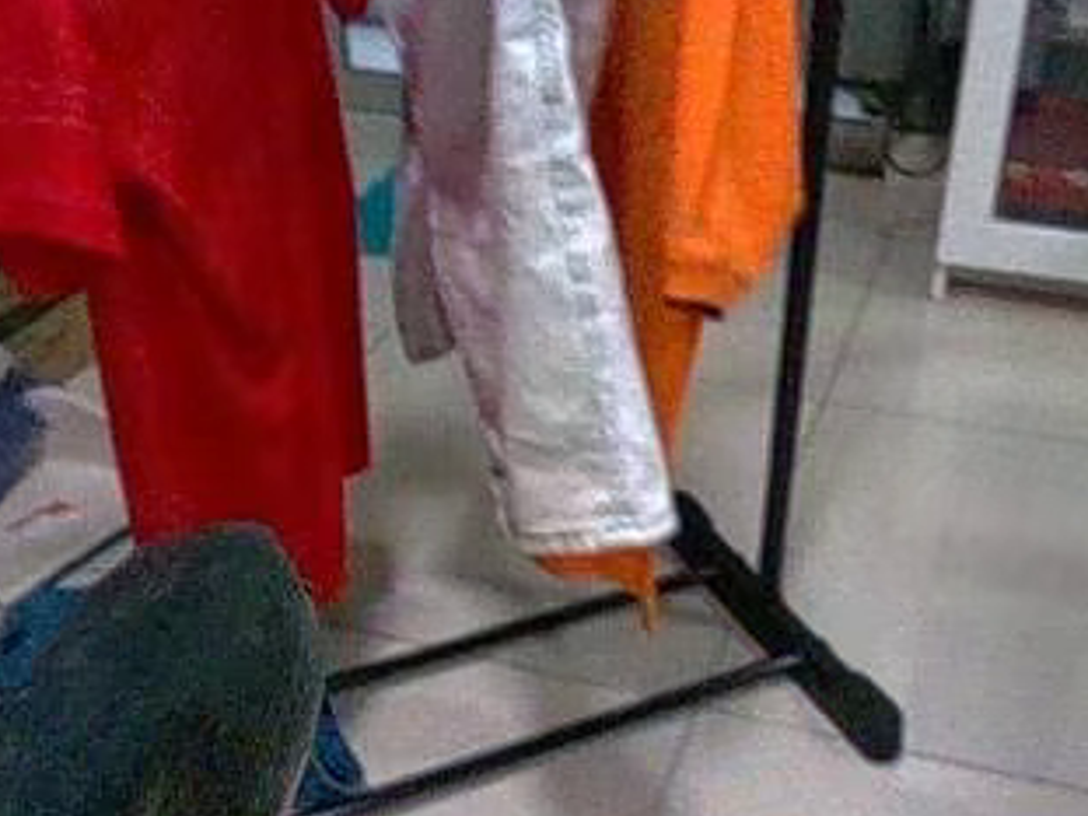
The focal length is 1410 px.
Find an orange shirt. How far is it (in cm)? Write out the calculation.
Location: (697, 127)
Edge pixels: (603, 84), (799, 84)
Size in the image = 799 − 603 = 196 px
Real size ≈ 10.7 cm
Distance = focal length × real size ÷ size in the image = 1410 × 10.7 ÷ 196 = 77.0 cm
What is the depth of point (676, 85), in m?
0.716
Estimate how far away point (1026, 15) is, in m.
1.574
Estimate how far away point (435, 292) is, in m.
0.979
